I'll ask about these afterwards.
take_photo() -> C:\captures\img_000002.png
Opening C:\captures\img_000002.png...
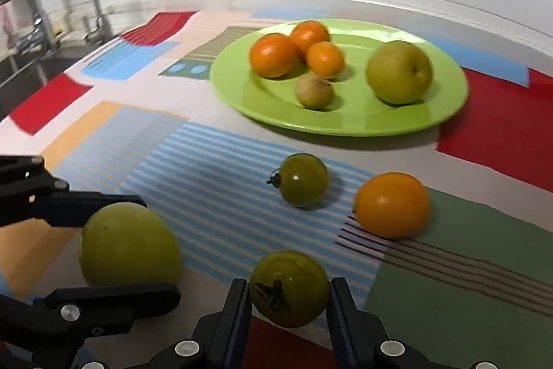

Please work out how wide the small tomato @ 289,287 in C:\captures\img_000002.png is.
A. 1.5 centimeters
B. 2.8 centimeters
B.
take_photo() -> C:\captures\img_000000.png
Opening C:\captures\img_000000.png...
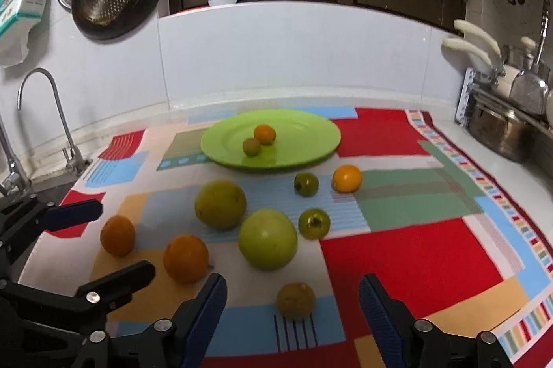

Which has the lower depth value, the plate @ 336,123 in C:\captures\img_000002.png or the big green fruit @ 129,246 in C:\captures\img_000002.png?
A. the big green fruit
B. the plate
A.
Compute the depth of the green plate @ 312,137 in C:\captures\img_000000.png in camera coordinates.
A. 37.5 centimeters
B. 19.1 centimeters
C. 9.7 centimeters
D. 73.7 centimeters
A.
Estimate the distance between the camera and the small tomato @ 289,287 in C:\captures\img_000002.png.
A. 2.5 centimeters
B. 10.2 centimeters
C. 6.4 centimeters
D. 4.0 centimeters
B.
